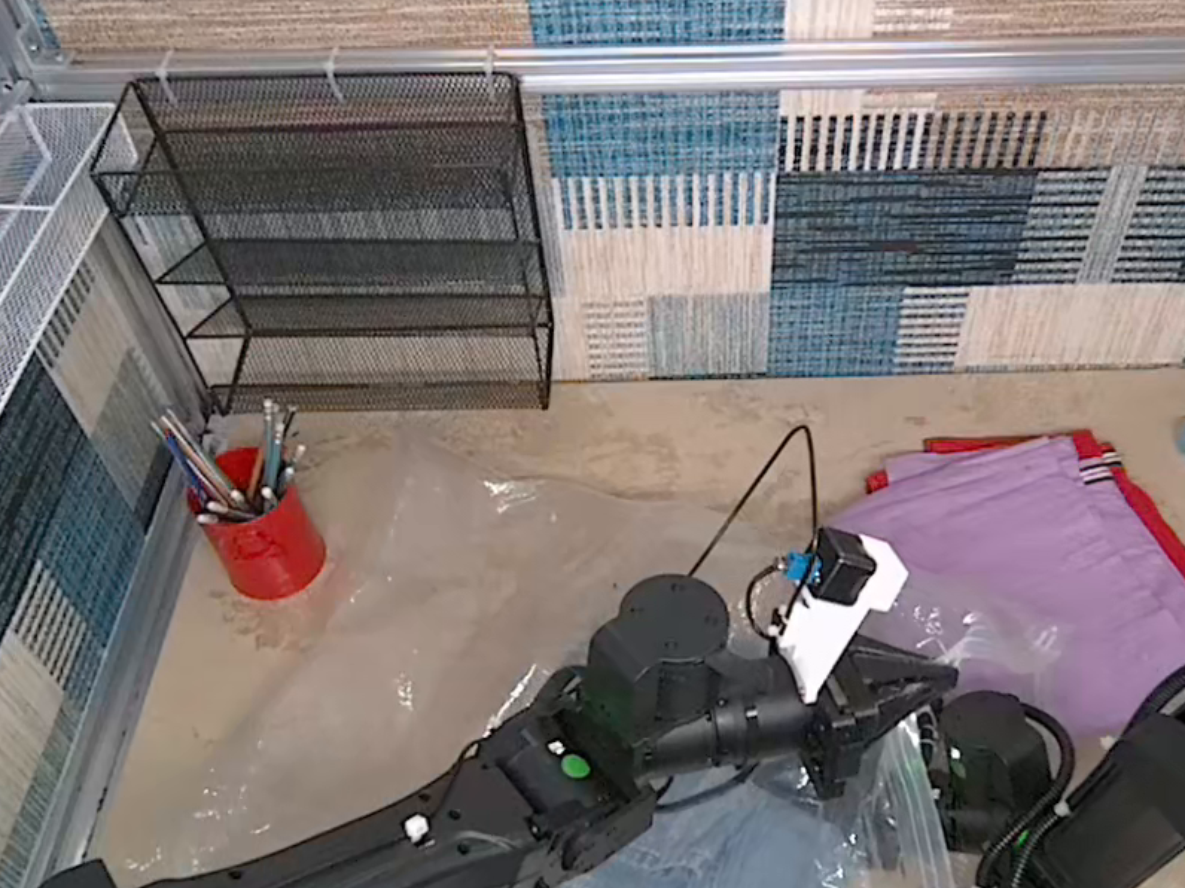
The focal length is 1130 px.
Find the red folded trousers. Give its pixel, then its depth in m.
(1091, 452), 1.100 m
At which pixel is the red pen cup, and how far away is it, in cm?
(270, 549), 101.5 cm
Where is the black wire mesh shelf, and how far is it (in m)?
(335, 240), 1.118 m
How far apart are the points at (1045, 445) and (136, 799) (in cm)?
88.1
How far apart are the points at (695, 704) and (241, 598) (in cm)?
64.5
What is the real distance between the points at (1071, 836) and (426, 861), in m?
0.404
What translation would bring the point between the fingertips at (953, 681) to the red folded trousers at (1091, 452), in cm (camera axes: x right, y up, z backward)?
23.2, 15.5, -42.2
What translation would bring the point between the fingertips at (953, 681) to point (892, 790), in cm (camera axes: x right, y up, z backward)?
-3.3, -7.0, -1.9
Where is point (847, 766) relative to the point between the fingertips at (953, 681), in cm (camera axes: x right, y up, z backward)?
-7.1, -3.8, 5.6
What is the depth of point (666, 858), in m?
0.826
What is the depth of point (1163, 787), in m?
0.558
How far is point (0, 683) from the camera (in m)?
0.921
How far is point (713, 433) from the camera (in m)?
1.202
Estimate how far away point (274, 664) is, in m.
1.027
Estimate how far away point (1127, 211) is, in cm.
111.3
